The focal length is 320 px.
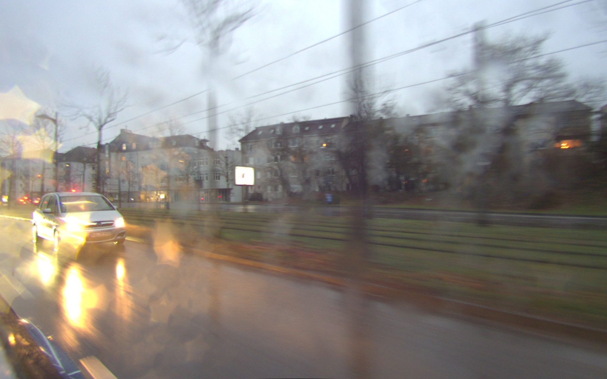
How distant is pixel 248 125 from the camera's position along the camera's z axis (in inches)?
898

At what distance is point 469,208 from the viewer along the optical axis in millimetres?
24139

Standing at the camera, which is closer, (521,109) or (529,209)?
(529,209)

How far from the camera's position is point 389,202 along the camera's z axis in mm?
31640

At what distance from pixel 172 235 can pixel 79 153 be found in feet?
136

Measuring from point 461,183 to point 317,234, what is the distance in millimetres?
24152

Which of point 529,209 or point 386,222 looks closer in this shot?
point 386,222

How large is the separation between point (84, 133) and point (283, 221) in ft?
37.3

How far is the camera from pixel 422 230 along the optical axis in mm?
11546

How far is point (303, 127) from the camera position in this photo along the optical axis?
1438 inches

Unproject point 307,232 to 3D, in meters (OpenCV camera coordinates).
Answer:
(0.29, 1.55, 11.27)

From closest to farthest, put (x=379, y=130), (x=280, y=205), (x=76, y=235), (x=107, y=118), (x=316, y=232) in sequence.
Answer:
(x=76, y=235), (x=316, y=232), (x=107, y=118), (x=379, y=130), (x=280, y=205)

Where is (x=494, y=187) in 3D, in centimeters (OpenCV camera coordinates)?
(1536, -6, 2474)

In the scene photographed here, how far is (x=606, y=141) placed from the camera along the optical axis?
21.1 meters

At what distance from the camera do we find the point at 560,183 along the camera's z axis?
72.7 feet

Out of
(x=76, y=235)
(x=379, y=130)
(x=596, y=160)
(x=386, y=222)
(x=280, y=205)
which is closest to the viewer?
(x=76, y=235)

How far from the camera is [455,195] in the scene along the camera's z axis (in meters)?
28.2

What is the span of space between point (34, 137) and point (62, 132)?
1900mm

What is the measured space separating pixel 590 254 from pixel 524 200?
18.2m

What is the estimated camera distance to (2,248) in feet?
30.6

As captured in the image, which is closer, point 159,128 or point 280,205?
point 159,128

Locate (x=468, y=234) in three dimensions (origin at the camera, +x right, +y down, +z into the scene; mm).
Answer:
(5603, 1473, 10443)

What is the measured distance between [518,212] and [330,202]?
17571mm
